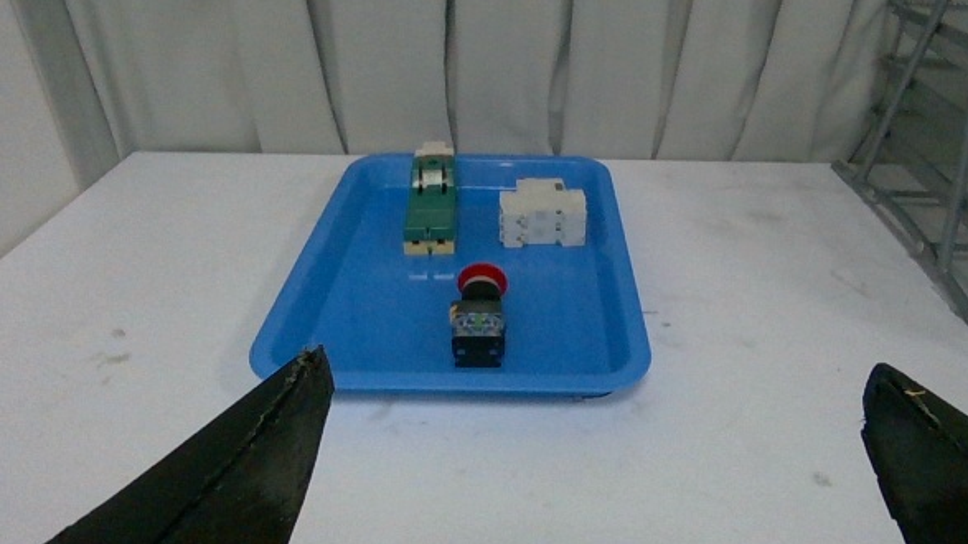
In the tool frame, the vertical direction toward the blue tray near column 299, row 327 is down.
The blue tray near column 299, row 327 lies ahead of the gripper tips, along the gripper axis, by 11.6 inches.
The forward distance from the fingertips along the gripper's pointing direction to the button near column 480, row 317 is 11.1 inches.
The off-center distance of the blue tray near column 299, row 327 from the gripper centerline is 6.8 inches left.
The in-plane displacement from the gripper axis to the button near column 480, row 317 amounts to 1.6 inches left and 8.5 inches down.
